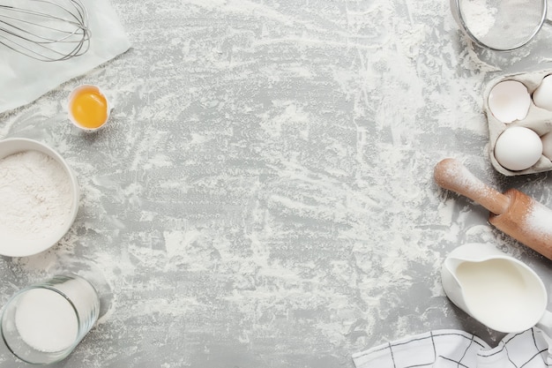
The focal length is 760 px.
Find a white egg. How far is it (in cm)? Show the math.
Pixel: (518, 148)
Endpoints: (495, 155), (541, 141)
Span in the image = √((541 - 495)² + (155 - 141)²) = 48 px
Actual span ≈ 4.6 cm
Depth = focal length · actual span / span in the image = 760 · 4.6 / 48 = 72.8 cm
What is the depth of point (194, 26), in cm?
76.7
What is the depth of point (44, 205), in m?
0.739
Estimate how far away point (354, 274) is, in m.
0.758
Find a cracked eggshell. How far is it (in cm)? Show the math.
Pixel: (509, 101)
Endpoints: (491, 113), (526, 88)
Span in the image = √((526 - 491)² + (113 - 88)²) = 43 px
Actual span ≈ 4.2 cm
Depth = focal length · actual span / span in the image = 760 · 4.2 / 43 = 74.2 cm
